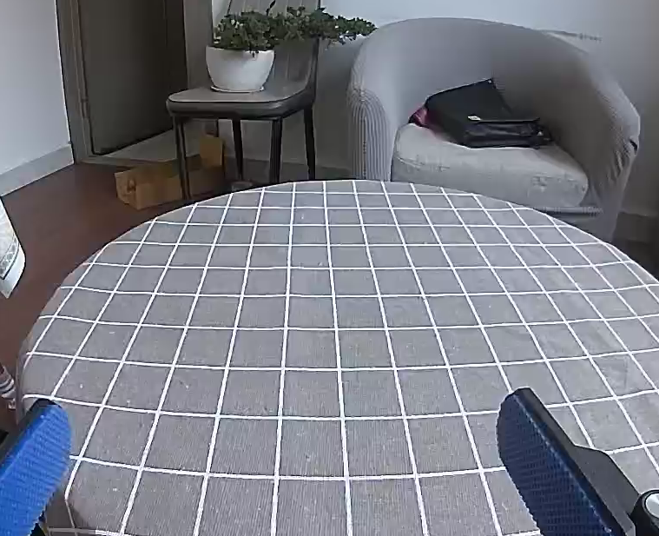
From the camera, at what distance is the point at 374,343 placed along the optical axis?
0.327 metres

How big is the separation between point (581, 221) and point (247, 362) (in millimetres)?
1096

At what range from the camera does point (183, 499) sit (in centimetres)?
21.8

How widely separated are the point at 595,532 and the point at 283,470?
186 mm

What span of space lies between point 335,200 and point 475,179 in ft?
2.418

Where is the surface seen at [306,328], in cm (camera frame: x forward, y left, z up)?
(34.2, 1.4, -3.9)

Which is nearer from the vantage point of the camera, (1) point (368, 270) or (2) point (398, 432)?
(2) point (398, 432)

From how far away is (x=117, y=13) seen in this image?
93.08 inches

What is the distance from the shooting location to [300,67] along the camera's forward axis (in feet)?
5.527

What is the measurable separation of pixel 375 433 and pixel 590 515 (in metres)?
0.194

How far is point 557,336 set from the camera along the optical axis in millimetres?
332

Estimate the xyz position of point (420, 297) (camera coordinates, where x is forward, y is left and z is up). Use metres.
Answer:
(0.376, -0.065, -0.021)

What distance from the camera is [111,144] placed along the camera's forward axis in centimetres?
257.3

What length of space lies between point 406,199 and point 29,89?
220.6 centimetres

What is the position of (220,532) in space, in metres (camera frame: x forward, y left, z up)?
(0.204, 0.044, -0.113)

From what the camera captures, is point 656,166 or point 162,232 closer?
point 162,232

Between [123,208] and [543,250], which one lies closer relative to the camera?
[543,250]

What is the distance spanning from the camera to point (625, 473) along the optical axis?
0.741 feet

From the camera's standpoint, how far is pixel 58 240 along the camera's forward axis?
5.360 feet

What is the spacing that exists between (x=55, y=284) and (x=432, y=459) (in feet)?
4.596

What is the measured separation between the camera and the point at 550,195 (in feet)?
3.813

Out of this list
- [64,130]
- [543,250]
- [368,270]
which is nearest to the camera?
[368,270]

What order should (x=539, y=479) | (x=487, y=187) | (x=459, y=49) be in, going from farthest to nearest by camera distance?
1. (x=459, y=49)
2. (x=487, y=187)
3. (x=539, y=479)
